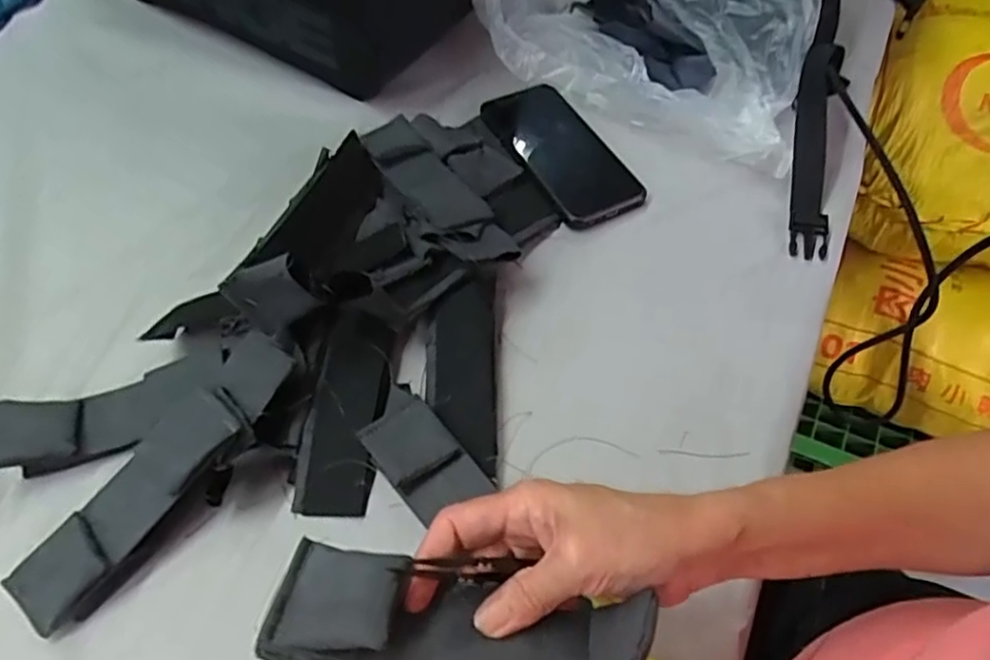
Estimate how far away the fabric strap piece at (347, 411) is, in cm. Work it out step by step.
Edges: (365, 313), (327, 516)
Real span across the view ~ 13.5 cm
Apparent span = sqrt((365 - 327)**2 + (516 - 313)**2) = 207 px
Focal length ~ 660 px
Distance from the camera = focal length * real span / apparent span = 660 * 13.5 / 207 = 43.0 cm
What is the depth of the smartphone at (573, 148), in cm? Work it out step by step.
Edges: (512, 92), (614, 218)
Real span across the view ~ 13.9 cm
Apparent span = sqrt((614 - 512)**2 + (218 - 92)**2) = 162 px
Distance from the camera = focal length * real span / apparent span = 660 * 13.9 / 162 = 56.6 cm
